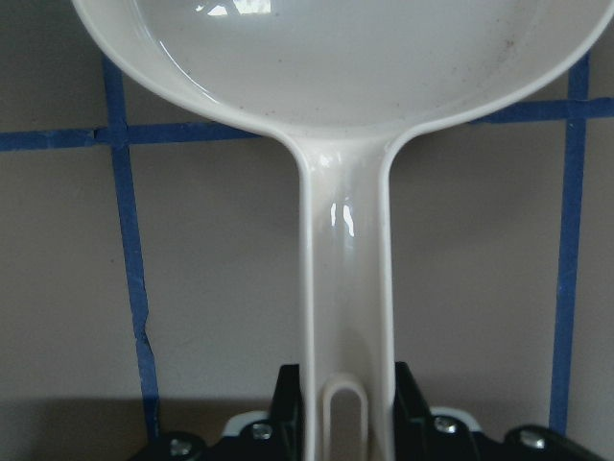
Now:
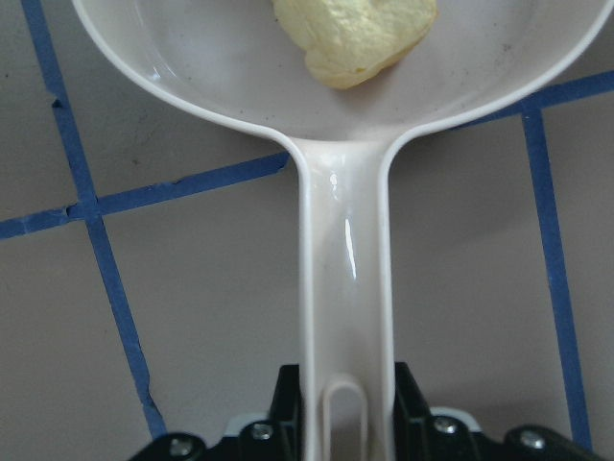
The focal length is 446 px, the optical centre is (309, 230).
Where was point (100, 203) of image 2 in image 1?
[129, 131]
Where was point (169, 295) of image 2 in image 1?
[182, 236]
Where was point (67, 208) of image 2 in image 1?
[95, 131]
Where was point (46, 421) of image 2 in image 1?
[37, 339]
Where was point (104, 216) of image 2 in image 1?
[130, 145]
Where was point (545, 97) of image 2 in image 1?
[593, 108]
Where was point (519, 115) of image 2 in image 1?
[564, 122]
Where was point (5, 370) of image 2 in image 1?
[4, 281]
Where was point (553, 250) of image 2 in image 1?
[568, 260]
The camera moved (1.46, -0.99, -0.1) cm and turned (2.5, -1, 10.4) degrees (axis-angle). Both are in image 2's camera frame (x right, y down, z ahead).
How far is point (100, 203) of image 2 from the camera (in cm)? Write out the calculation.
Match in image 1: (129, 131)
Lens distortion: small
Without the rotation = (129, 131) rotated by (-2.5, 1, -10.4) degrees = (126, 185)
Disparity in x = 126 - 100 = 26 px
Pixels from centre = 126 - 309 = -183 px
Depth = (focal length * move right - pixels from centre * move ahead) / disparity = (446 * 1.46 - (-183) * (-0.1)) / 26 = (651.16 - 18.3) / 26 = 632.86 / 26 = 24.3 cm
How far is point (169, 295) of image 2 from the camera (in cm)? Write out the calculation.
Match in image 1: (182, 236)
Lens distortion: small
Without the rotation = (182, 236) rotated by (-2.5, 1, -10.4) degrees = (195, 277)
Disparity in x = 195 - 169 = 26 px
Pixels from centre = 195 - 309 = -114 px
Depth = (focal length * move right - pixels from centre * move ahead) / disparity = (446 * 1.46 - (-114) * (-0.1)) / 26 = (651.16 - 11.4) / 26 = 639.76 / 26 = 24.6 cm
